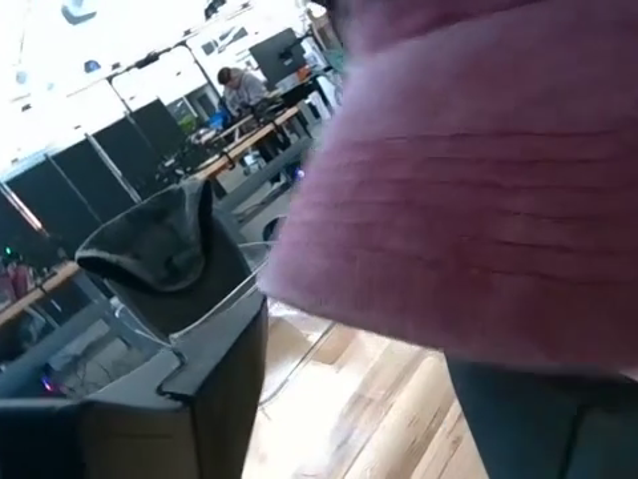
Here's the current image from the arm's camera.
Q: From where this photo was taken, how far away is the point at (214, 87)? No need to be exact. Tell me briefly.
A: In this image, the depth of the point at (214, 87) is roughly 150 in.
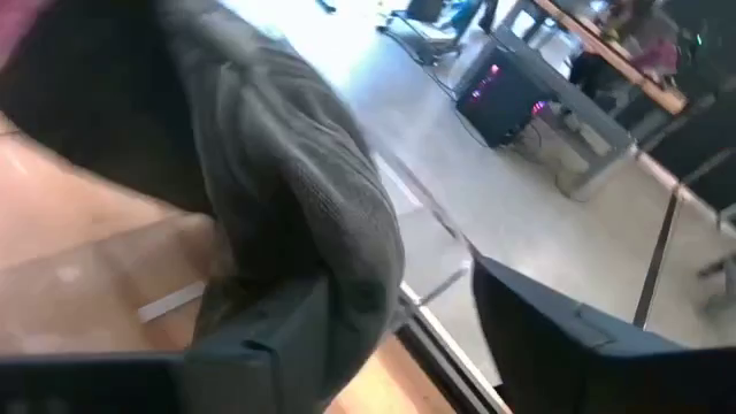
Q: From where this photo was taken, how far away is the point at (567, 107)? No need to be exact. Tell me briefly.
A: In this image, the depth of the point at (567, 107) is roughly 98 in.
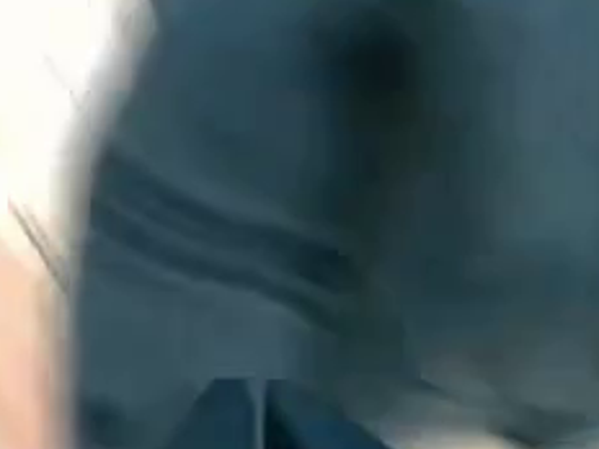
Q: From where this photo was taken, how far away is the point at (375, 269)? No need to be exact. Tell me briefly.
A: In this image, the depth of the point at (375, 269) is roughly 7 in.
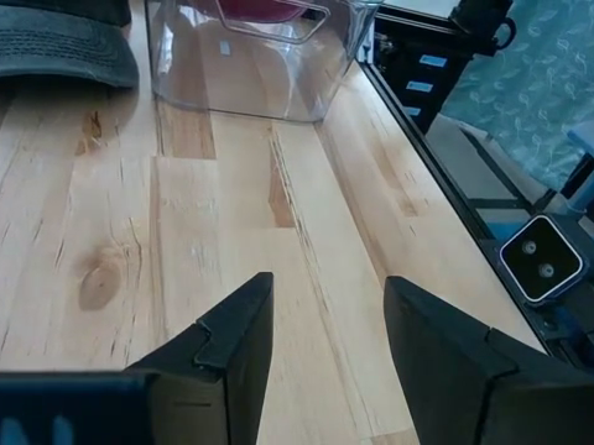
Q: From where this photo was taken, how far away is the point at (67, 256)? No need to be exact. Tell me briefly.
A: In this image, the depth of the point at (67, 256) is roughly 8 in.
